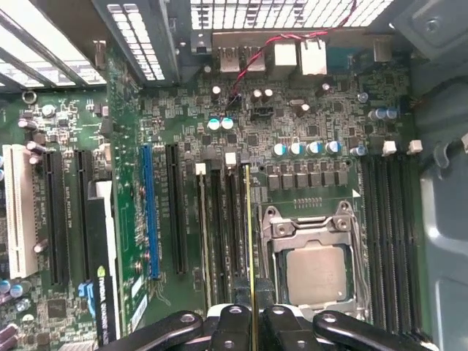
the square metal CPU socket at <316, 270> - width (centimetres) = 4.4
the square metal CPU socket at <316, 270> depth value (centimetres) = 20.8
